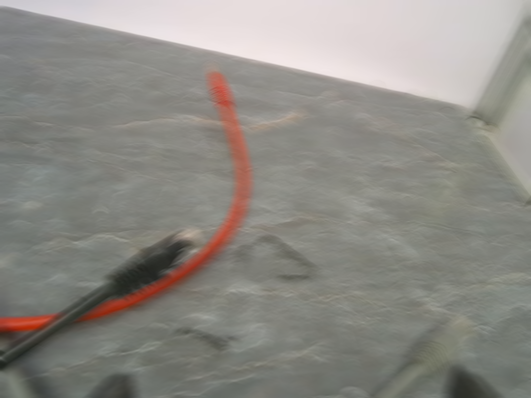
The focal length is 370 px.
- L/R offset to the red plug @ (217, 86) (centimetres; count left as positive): 6.1
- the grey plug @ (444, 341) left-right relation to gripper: right
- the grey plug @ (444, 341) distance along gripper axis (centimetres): 8.0
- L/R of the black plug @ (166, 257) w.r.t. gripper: left
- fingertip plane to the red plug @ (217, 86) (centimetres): 26.9
